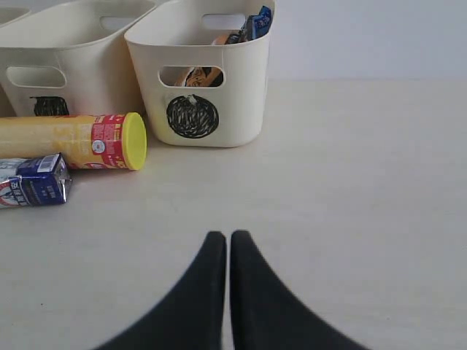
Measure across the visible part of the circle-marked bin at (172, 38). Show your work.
True size: about 16.0 cm
Edges: (136, 73), (266, 73)
Apparent size = 266 - 136 = 130 px
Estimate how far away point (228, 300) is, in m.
0.103
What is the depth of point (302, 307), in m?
0.075
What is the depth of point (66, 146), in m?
0.422
